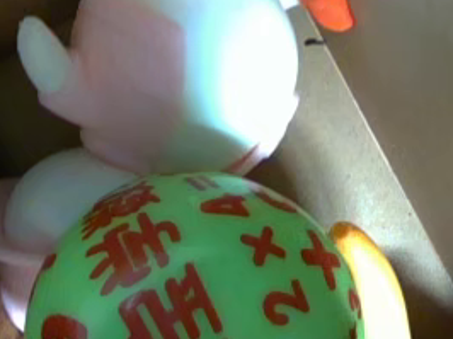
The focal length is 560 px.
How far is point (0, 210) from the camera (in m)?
0.133
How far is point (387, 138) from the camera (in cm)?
14.8
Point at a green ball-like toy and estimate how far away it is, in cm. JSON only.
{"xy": [193, 307], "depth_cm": 8.1}
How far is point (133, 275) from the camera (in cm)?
8.4
